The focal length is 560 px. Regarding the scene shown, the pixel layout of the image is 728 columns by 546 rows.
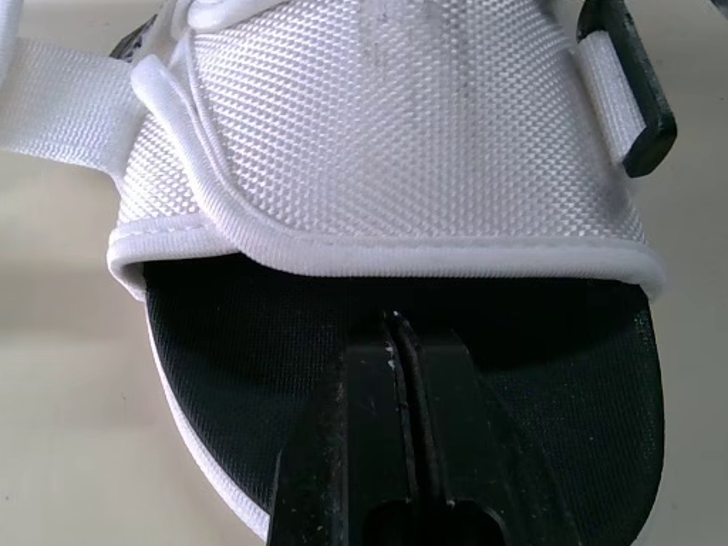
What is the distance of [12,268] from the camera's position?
0.127 metres

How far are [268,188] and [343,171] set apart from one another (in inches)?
0.49

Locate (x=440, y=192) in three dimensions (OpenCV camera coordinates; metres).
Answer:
(0.012, -0.013, 0.089)

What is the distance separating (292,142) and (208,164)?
1.6 cm

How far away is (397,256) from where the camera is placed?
0.087 m

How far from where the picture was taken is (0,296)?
0.402 feet

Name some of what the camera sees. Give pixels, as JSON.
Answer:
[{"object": "black footbed", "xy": [309, 374]}]

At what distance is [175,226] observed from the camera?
0.330ft

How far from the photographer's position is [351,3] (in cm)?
9.3

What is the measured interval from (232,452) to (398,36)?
3.06 inches

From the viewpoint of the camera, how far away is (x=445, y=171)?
0.090 meters

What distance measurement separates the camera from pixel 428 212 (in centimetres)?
8.7

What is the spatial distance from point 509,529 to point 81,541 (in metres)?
0.080

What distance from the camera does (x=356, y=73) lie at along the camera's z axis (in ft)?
0.288

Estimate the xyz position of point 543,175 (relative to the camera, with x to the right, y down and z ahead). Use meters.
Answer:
(0.029, -0.016, 0.093)
